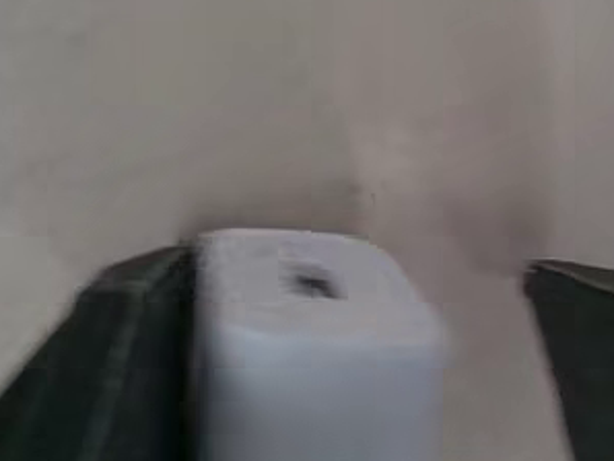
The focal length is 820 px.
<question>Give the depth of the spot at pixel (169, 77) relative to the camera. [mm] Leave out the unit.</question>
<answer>101</answer>
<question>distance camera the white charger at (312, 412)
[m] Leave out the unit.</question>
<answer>0.081</answer>
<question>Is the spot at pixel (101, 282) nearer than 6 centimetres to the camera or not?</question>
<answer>No.</answer>
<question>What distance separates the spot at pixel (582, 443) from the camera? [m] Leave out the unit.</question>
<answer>0.091</answer>
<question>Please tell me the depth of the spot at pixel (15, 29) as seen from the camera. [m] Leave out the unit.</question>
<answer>0.098</answer>
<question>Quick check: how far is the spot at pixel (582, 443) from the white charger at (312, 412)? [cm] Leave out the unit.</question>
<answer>3.2</answer>
